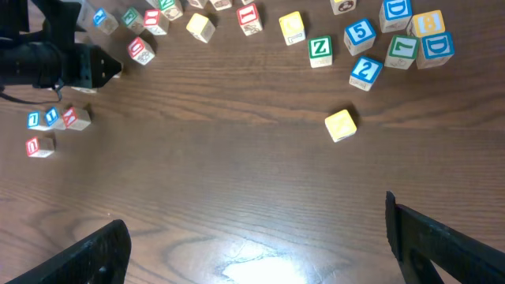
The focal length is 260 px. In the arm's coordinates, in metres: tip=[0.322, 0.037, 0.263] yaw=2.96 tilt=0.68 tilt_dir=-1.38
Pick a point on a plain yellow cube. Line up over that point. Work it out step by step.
Plain yellow cube: at (341, 125)
Where the gripper would land: (306, 204)
Error right in the picture ≈ 0.049 m
Error up in the picture ≈ 0.098 m
Picture right, in the arm's axes = (cos(yaw), sin(yaw)) = (cos(2.96), sin(2.96)) = (-0.984, 0.181)
Picture up, in the arm's axes = (-sin(yaw), cos(yaw)) = (-0.181, -0.984)
Move = error right × picture right + error up × picture up = 0.049 × (-0.984, 0.181) + 0.098 × (-0.181, -0.984) = (-0.066, -0.088) m
Goal = tip + move = (0.322, 0.037) + (-0.066, -0.088) = (0.256, -0.051) m
Length of the move = √((-0.066)² + (-0.088)²) = 0.110 m
Lined up already (within 0.02 m)? 0.110 ≥ 0.02, so no
